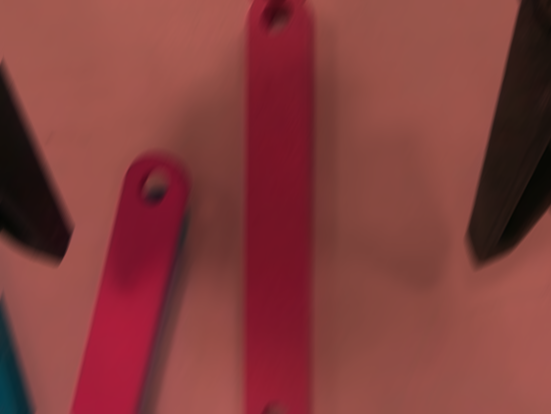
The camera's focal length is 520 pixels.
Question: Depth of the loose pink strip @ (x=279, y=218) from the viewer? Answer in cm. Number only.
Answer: 14.4

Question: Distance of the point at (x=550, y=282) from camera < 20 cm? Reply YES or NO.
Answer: YES

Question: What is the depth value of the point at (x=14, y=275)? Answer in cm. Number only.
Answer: 17.6

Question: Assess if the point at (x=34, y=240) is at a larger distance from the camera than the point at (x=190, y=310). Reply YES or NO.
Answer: NO

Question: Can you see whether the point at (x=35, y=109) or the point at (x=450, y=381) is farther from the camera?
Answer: point at (x=35, y=109)

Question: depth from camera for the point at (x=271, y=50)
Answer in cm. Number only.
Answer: 14.6

